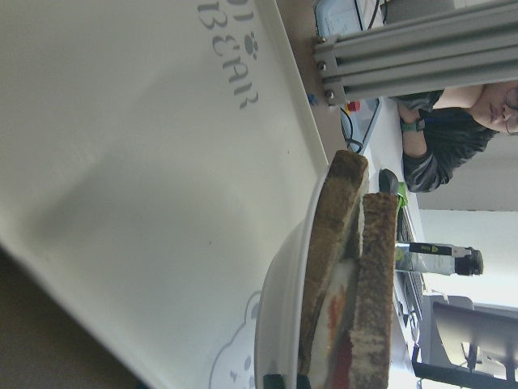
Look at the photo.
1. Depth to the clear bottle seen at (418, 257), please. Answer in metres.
0.856 m
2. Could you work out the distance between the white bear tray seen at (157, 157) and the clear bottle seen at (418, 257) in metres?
0.780 m
